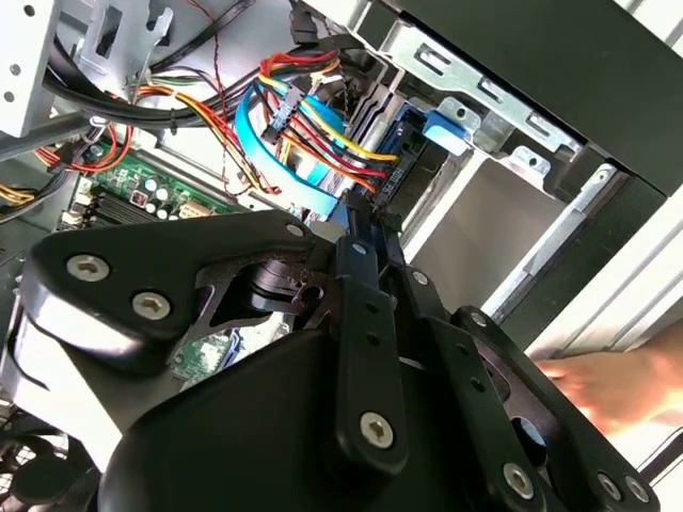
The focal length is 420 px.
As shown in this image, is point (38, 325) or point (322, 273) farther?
point (322, 273)

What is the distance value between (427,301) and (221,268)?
2.27 inches

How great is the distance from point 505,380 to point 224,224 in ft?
0.265

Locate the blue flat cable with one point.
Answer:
(267, 148)

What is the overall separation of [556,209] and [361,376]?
137 millimetres

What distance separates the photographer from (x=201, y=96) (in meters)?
0.290

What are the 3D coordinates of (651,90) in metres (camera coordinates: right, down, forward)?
(0.106, -0.056, 0.142)

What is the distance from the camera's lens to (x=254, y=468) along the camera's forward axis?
5.8 cm

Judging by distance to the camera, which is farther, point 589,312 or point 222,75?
point 589,312

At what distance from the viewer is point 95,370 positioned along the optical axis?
0.219ft

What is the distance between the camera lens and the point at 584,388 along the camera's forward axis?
38.0 cm

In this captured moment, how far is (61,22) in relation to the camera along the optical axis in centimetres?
26.6

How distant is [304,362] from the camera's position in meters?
0.081

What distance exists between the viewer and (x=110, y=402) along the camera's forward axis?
64mm

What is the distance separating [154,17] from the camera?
0.746ft

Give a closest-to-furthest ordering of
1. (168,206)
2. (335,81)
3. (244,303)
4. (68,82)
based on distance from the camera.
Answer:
1. (244,303)
2. (68,82)
3. (335,81)
4. (168,206)

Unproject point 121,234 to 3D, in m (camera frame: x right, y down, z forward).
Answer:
(-0.043, -0.004, 0.082)

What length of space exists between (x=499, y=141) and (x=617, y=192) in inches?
1.87
